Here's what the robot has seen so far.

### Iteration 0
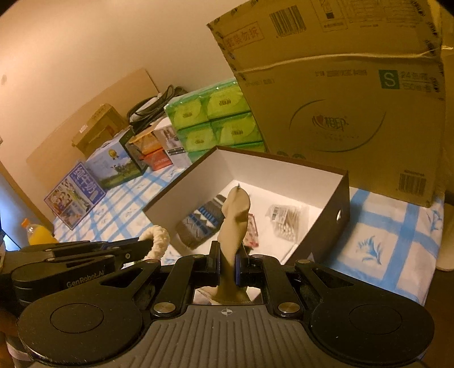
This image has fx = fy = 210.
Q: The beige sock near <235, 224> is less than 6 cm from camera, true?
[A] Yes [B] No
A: B

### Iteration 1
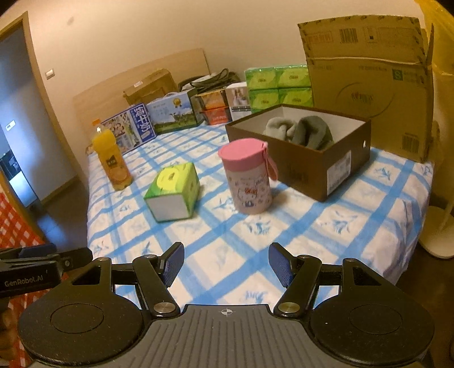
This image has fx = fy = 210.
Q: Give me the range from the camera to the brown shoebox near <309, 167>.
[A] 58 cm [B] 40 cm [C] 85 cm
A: B
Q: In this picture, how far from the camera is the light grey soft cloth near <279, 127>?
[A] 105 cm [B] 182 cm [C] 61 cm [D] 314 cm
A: C
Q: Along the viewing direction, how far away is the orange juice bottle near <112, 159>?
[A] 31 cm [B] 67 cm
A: B
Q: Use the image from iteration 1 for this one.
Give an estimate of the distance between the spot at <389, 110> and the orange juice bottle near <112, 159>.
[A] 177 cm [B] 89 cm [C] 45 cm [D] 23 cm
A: B

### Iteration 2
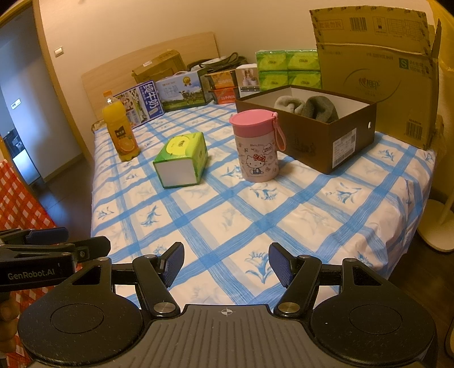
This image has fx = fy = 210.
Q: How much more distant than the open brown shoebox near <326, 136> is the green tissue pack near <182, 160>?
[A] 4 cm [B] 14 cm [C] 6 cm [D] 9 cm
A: D
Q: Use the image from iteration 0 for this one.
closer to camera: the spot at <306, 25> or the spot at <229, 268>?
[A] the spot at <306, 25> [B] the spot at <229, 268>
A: B
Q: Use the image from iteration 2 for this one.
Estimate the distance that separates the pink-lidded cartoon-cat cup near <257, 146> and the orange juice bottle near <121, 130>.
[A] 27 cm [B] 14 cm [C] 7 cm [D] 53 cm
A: D
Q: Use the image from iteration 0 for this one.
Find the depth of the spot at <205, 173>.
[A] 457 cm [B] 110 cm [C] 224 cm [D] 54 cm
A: D
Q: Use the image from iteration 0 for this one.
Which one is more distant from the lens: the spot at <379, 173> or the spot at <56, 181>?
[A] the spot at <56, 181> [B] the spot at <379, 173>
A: A
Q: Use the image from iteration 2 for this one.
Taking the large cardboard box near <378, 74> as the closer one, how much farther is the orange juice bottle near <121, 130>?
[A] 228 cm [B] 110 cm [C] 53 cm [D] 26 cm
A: D
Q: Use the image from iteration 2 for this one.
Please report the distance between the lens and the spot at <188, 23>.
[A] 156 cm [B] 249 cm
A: A
